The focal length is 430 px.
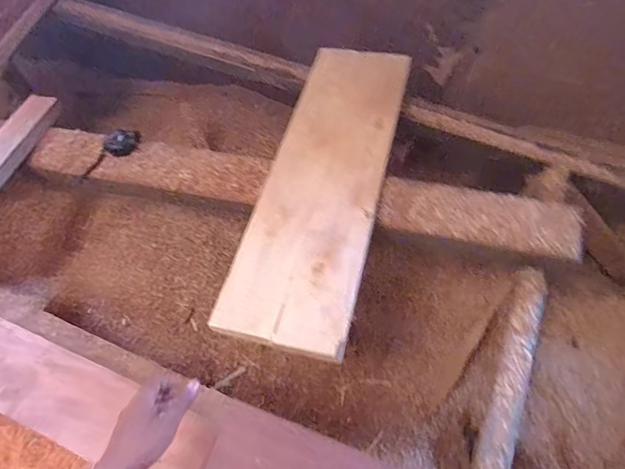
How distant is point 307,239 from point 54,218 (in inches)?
34.65

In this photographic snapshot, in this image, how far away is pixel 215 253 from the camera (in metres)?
1.080

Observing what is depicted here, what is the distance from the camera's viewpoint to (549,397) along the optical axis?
2.994 feet

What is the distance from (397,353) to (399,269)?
0.234 metres

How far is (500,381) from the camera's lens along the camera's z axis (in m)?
0.738

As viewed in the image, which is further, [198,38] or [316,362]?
[198,38]

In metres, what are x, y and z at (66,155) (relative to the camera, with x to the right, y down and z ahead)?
(-0.561, -0.180, 0.990)

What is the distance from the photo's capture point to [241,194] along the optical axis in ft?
2.945

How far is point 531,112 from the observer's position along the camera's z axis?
3.973 ft

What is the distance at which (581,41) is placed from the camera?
111.0 cm

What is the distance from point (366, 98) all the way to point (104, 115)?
1132 millimetres

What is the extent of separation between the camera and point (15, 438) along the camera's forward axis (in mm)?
1343

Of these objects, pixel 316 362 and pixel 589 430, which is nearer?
pixel 589 430

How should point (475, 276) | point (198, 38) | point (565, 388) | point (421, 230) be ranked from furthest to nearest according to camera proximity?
point (198, 38)
point (475, 276)
point (565, 388)
point (421, 230)

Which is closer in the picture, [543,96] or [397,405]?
[397,405]

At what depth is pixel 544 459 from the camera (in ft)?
2.880

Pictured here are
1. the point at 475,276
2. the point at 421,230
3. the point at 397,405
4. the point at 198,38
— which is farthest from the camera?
the point at 198,38

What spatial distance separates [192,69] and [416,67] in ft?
2.700

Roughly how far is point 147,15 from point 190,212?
0.870 m

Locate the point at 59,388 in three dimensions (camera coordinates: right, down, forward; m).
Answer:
(-0.420, 0.255, 0.718)

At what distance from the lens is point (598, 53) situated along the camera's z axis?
1.106 metres

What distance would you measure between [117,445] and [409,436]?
72.1 cm

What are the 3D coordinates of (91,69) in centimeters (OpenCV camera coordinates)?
(-78.1, -58.3, 152.9)
